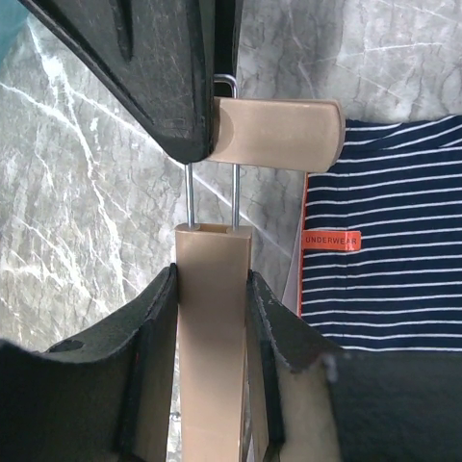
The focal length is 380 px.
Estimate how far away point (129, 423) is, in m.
0.07
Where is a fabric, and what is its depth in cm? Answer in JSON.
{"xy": [440, 196], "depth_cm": 18.1}
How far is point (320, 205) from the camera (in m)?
0.20
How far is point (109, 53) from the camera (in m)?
0.11
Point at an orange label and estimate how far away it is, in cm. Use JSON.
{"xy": [344, 241], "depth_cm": 19.1}
